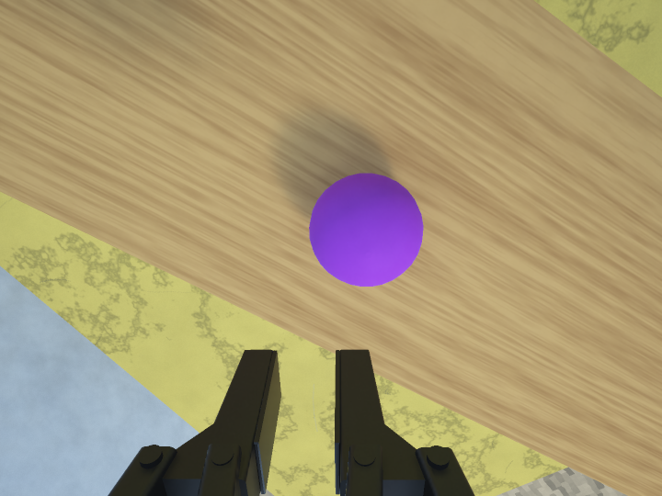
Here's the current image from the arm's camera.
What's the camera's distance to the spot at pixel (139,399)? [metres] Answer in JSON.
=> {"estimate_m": 0.657}
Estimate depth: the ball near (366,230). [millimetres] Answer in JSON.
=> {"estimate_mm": 182}
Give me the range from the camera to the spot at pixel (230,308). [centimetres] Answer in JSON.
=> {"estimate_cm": 26.7}
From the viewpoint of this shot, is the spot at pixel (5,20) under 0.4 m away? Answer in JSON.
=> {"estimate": true}
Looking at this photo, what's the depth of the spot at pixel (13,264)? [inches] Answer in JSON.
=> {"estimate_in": 10.1}
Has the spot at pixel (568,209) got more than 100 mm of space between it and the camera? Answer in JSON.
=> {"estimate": true}
